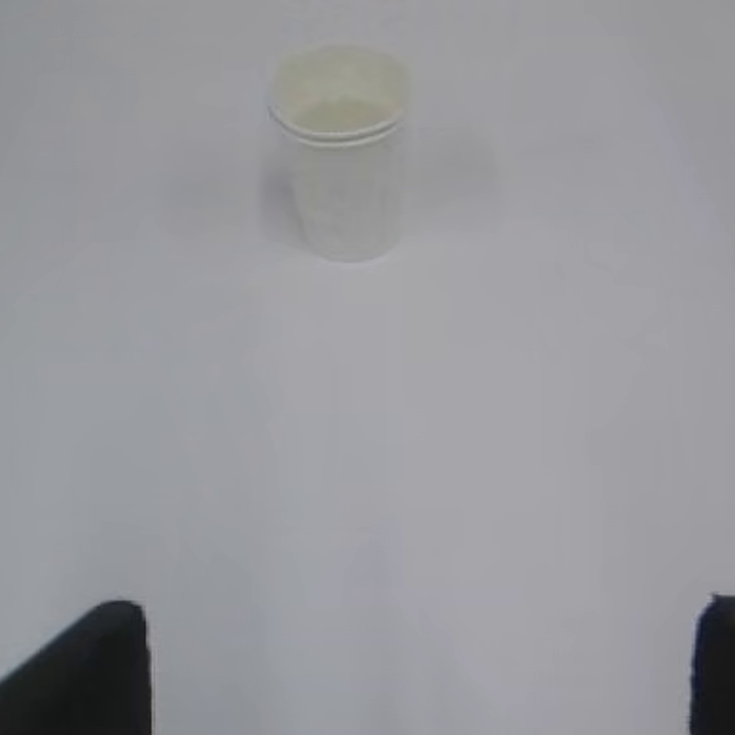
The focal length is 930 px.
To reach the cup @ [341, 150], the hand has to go left.
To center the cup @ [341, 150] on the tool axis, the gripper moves 3 centimetres to the left and 4 centimetres up.
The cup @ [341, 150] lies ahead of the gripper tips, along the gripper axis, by 31 centimetres.
